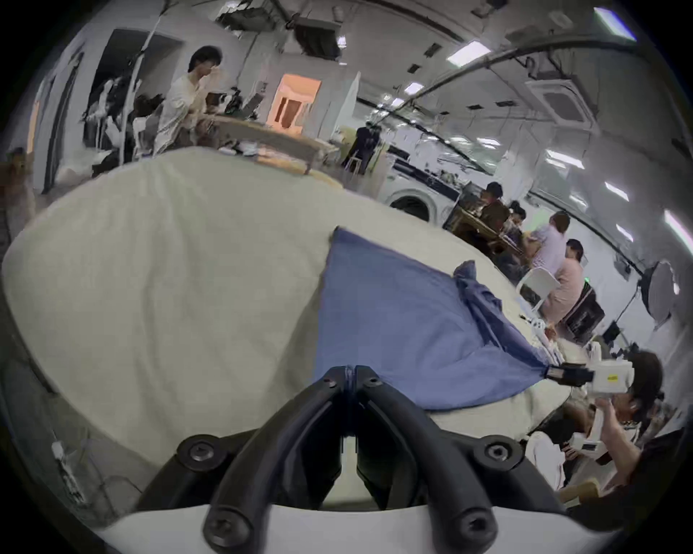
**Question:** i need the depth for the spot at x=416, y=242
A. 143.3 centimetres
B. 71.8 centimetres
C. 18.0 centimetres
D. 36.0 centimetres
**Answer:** B

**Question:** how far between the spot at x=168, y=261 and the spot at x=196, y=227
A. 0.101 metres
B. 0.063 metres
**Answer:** A

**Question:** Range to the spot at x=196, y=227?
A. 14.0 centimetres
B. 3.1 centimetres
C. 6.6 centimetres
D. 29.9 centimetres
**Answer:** D

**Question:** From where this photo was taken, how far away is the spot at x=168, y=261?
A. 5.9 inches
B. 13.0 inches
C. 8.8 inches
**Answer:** C

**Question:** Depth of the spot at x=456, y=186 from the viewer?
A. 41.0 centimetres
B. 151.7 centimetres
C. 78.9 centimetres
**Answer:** B

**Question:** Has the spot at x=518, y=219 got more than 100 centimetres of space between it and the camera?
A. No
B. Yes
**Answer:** B

